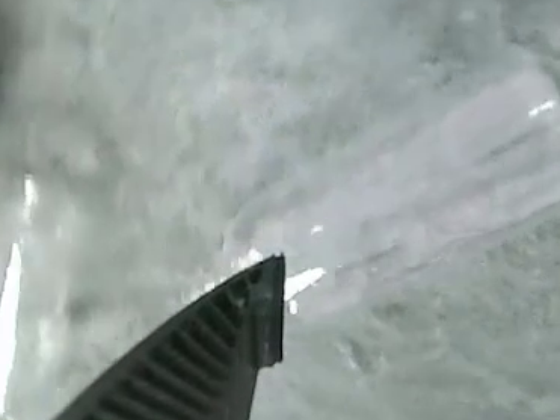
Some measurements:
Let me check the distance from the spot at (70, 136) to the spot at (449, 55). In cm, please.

11.2 cm

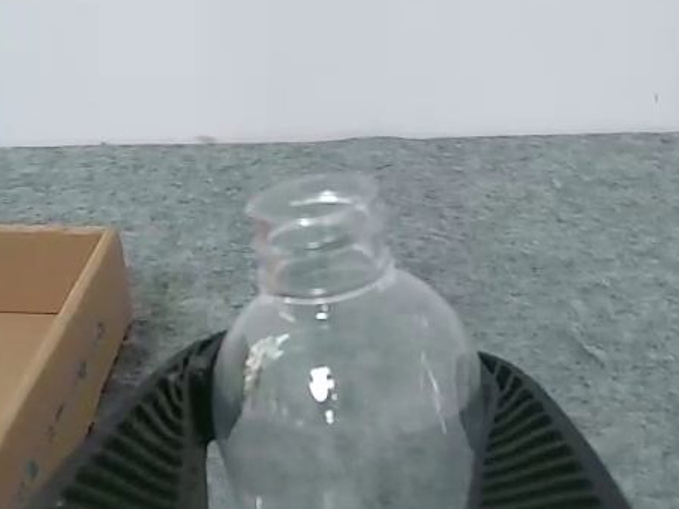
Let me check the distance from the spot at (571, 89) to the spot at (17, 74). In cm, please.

38.0 cm

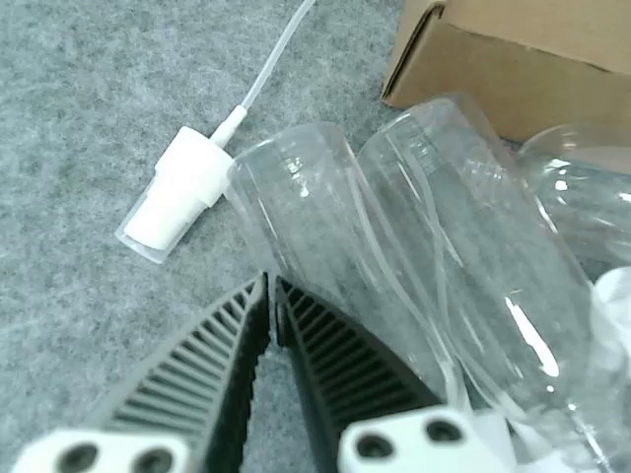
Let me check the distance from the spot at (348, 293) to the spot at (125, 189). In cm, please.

9.8 cm

